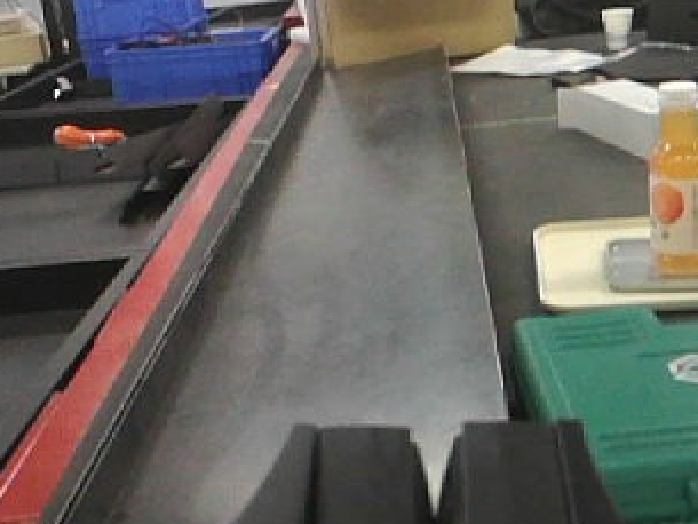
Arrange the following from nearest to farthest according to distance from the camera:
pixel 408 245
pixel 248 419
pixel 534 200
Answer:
pixel 248 419, pixel 408 245, pixel 534 200

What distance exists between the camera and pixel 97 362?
1138mm

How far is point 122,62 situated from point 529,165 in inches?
64.04

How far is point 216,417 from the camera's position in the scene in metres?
0.940

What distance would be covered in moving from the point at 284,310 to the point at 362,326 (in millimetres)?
111

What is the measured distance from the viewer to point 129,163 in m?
2.092

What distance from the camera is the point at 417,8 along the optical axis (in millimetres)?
2562

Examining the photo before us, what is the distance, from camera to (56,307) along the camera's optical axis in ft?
5.205

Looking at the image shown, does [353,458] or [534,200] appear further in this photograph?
[534,200]

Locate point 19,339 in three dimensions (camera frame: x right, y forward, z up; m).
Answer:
(-0.420, 1.497, -0.099)

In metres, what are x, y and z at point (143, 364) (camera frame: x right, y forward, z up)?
(-0.176, 0.996, -0.088)

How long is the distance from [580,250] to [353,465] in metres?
1.168

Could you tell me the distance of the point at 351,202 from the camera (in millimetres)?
1484

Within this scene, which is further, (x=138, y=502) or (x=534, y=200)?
(x=534, y=200)

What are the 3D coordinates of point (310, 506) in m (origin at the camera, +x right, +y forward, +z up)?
(-0.003, 0.105, -0.022)

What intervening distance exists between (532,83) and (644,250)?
108.2cm

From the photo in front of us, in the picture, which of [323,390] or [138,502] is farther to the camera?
[323,390]

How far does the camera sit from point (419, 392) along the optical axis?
2.992 ft

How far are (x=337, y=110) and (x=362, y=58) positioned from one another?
20.73 inches

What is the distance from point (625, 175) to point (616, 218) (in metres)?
0.195

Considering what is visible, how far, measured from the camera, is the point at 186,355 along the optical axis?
1071 mm

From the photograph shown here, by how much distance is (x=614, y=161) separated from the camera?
63.58 inches

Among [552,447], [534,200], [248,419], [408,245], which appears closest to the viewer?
[552,447]
